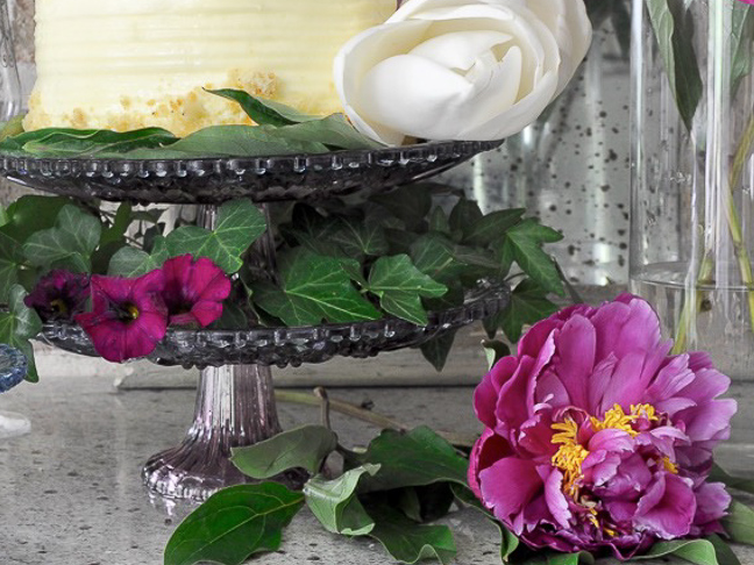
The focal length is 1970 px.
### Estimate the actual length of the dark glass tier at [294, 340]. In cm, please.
22.5 cm

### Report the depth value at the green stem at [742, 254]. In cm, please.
106.2 cm

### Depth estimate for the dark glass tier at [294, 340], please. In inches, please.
37.4 in

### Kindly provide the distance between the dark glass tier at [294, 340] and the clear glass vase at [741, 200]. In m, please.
0.267 m

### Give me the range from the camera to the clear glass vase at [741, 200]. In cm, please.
106.5 cm

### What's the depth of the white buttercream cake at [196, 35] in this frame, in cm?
99.0 cm

